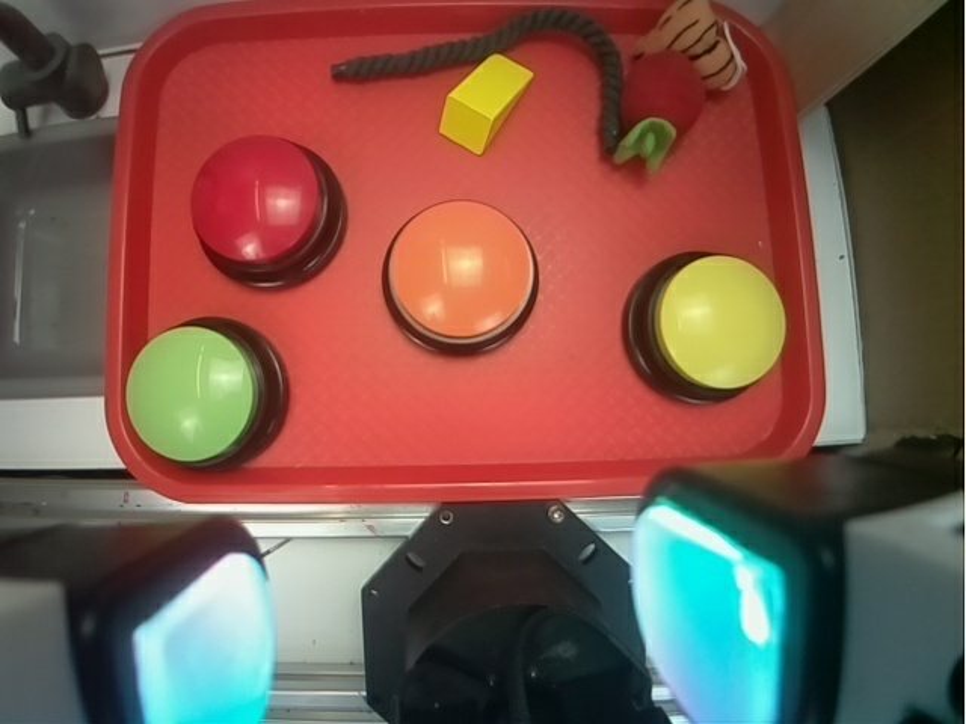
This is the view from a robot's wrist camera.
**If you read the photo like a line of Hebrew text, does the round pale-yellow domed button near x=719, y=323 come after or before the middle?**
before

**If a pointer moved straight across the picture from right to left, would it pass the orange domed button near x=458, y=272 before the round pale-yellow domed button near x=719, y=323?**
no

